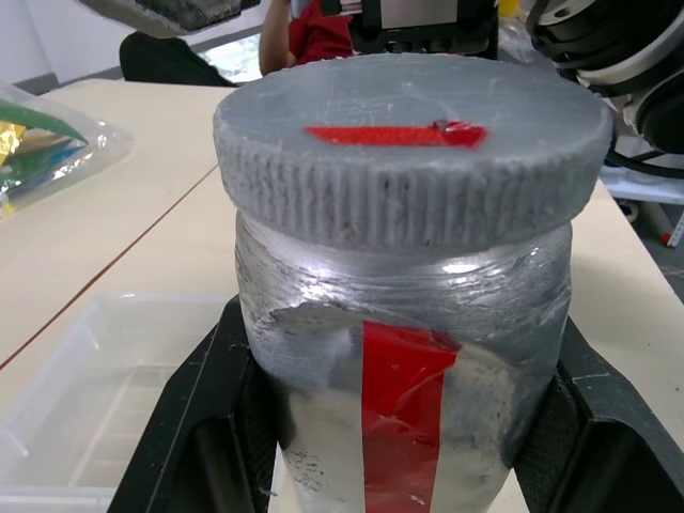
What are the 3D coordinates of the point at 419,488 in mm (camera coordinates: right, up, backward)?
(13, -38, -68)

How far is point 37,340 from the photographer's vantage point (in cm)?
22.0

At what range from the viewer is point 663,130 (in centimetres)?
23.4

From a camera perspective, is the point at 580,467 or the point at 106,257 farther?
the point at 106,257

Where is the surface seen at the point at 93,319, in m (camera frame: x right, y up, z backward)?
(-0.125, -0.031, -0.212)

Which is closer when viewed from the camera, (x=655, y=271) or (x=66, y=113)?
(x=655, y=271)

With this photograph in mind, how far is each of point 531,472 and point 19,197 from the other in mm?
399

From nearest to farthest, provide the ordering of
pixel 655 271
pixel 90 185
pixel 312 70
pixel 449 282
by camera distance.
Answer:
1. pixel 449 282
2. pixel 312 70
3. pixel 655 271
4. pixel 90 185

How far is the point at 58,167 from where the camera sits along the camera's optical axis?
36.5 cm

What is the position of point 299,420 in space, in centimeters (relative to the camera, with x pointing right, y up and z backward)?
(-0.6, -2.6, -6.7)

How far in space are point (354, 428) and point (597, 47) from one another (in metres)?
0.23

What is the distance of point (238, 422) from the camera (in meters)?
0.06

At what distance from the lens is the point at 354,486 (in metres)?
0.07

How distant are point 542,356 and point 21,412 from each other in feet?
0.67

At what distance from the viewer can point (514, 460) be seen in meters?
0.07

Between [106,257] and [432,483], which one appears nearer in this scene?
[432,483]

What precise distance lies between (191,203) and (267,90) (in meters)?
0.31

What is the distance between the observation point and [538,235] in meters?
0.05

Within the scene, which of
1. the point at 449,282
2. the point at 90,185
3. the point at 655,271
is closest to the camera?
the point at 449,282

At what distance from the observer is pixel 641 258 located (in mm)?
277

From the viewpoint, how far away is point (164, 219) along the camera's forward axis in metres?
0.33

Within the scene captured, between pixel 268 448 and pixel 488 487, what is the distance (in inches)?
1.53

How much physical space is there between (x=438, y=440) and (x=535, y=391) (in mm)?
16
